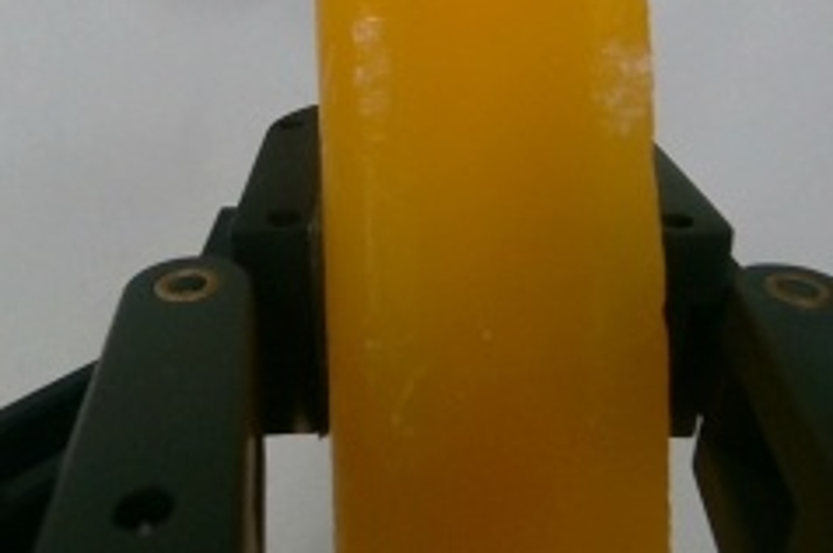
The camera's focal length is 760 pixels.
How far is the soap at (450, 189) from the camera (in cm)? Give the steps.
Real size ≈ 3.3 cm
Edge pixels: (325, 194), (654, 182)
Size in the image = √((654 − 325)² + (194 − 182)²) = 329 px
Depth = focal length × real size / size in the image = 760 × 3.3 / 329 = 7.6 cm
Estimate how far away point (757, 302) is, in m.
0.074
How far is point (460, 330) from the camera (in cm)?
7.4
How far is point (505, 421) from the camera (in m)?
0.074
